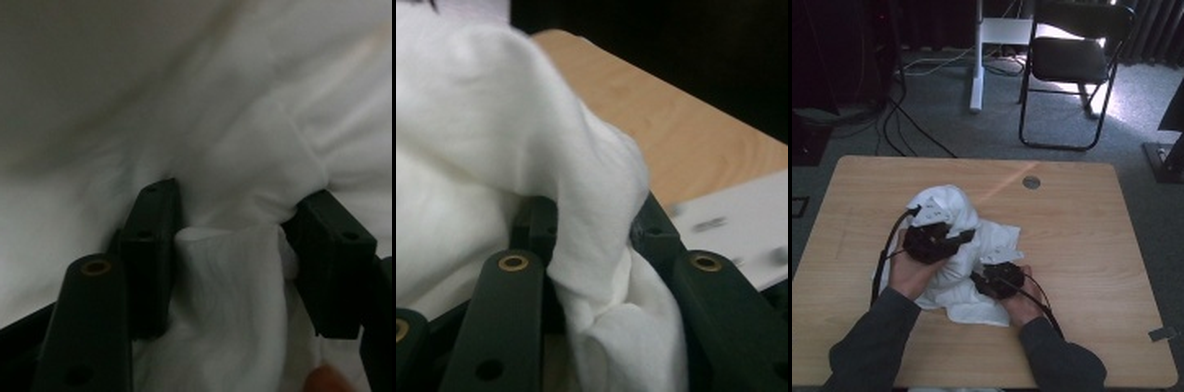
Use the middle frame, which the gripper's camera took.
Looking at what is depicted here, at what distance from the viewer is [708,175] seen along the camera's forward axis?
1.294 feet

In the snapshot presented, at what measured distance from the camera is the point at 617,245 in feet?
0.253

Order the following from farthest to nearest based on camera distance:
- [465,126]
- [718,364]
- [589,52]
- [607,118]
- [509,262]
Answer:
[589,52] > [607,118] > [465,126] > [509,262] > [718,364]

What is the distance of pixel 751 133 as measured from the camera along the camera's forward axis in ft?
1.532

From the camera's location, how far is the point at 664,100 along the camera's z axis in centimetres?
48.0

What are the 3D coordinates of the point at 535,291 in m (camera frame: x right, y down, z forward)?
(-0.011, 0.018, 0.066)

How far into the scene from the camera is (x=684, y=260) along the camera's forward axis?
77 mm

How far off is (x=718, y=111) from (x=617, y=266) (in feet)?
1.504

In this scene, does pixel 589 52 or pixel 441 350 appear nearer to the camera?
pixel 441 350

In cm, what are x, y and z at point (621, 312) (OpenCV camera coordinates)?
(0.6, 2.2, 6.8)

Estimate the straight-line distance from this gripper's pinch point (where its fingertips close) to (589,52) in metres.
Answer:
0.477

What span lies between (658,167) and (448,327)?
1.120 feet

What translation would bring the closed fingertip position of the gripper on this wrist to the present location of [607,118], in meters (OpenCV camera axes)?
(0.019, -0.100, 0.315)

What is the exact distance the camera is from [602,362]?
0.209 feet

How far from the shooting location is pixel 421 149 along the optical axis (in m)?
0.096

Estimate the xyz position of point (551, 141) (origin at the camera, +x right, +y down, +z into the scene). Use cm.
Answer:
(-1.0, -1.3, 8.4)

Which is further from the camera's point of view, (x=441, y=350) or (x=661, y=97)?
(x=661, y=97)

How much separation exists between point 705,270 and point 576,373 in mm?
32

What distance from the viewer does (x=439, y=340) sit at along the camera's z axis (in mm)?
62

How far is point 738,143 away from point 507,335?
1.453 ft

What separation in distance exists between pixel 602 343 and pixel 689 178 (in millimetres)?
339

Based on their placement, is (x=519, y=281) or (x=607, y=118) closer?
(x=519, y=281)

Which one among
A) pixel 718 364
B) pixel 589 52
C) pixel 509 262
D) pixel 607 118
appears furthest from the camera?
pixel 589 52

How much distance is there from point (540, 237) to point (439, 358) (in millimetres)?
32

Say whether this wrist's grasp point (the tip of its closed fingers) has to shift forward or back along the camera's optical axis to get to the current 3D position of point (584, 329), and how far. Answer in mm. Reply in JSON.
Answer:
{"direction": "back", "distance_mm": 46}

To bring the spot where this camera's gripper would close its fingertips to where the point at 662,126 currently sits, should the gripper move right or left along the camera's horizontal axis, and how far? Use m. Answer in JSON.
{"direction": "right", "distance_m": 0.086}

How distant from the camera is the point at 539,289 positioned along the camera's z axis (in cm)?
6.6
